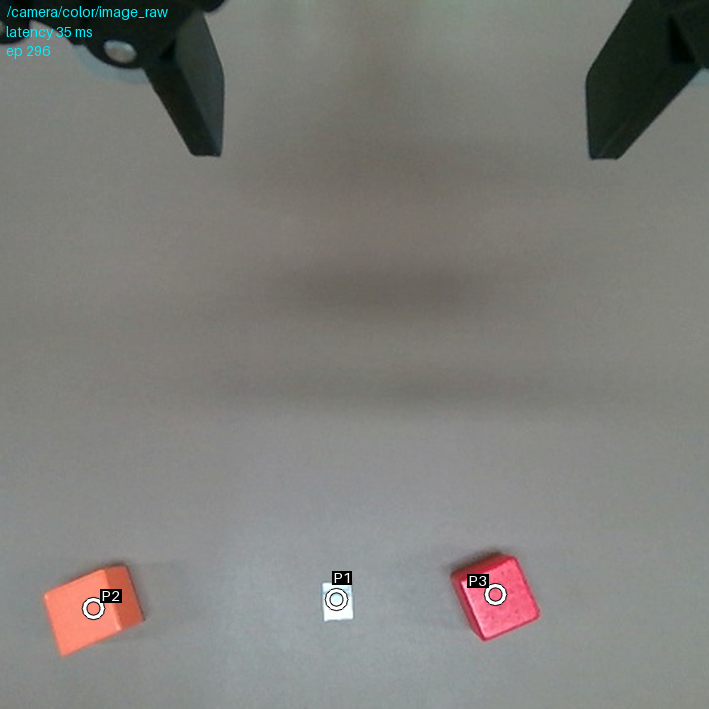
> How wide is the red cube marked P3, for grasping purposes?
That'd be about 5.3 cm.
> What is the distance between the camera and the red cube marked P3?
Close to 47.0 cm.
